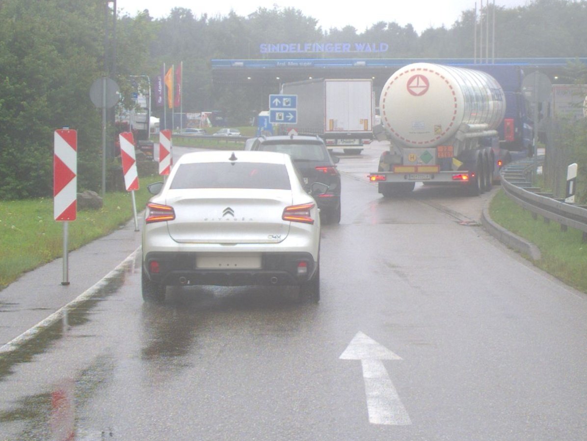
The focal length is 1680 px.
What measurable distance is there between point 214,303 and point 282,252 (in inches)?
30.7

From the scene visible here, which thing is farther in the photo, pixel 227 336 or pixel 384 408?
pixel 227 336

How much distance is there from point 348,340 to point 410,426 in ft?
18.2

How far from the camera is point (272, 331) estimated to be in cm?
1556

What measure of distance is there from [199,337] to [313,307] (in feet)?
10.4

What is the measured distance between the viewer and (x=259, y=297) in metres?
15.6

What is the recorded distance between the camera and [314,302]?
15614mm

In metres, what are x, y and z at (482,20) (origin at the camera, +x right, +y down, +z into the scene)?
(4.52, -4.75, 40.10)

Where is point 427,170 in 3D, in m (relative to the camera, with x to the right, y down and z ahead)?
(3.23, -1.20, 40.44)

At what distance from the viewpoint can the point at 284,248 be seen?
15612mm

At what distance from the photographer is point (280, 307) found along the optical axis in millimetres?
15879

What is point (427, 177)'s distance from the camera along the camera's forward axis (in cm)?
4044

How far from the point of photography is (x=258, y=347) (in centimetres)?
1559

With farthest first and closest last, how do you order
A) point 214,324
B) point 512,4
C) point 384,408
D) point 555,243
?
point 512,4 > point 555,243 > point 214,324 > point 384,408

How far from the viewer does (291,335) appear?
1554cm

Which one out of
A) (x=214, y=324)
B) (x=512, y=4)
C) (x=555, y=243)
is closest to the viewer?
(x=214, y=324)

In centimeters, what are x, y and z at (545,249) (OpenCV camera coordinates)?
(355, 41, 2367)

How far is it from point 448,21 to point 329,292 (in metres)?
25.6

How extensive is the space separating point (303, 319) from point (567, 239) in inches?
361

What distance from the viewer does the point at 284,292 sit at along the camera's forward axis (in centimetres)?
1565

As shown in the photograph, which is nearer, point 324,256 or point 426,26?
point 324,256

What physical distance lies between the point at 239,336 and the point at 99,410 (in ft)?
12.4
